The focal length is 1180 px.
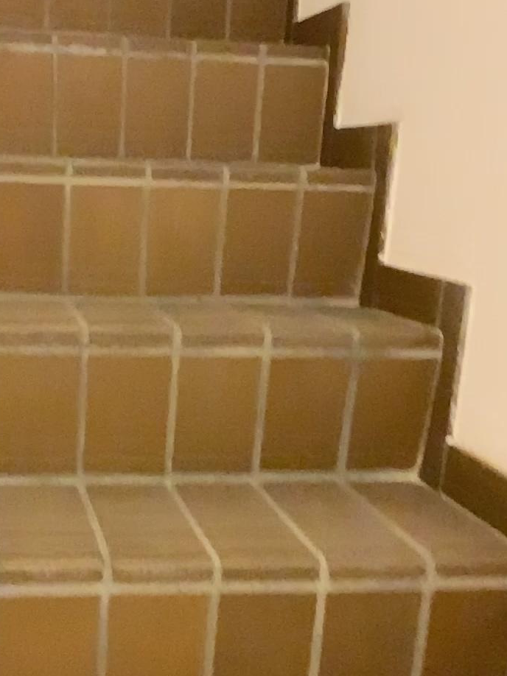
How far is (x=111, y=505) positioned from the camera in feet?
4.24

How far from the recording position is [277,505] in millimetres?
1335

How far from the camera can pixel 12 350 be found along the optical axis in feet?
4.23

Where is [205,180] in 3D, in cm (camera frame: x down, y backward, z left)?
(-21, -159, 6)

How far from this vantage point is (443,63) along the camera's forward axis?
1467 millimetres

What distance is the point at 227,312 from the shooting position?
1456mm

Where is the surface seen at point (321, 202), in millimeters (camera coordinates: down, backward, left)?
(-182, -1630, -90)

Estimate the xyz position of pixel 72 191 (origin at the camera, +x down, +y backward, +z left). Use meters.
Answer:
(-0.19, -1.55, 0.24)

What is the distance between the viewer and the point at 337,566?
1.15m

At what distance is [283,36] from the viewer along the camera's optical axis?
202 centimetres

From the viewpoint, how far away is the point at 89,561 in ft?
3.68

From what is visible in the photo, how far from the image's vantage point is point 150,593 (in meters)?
1.09
